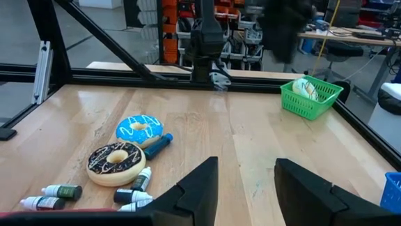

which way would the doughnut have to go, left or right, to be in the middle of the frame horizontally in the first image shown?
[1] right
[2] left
[1] right

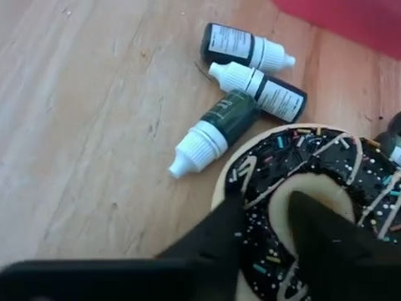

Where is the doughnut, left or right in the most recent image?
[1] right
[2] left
[1] right

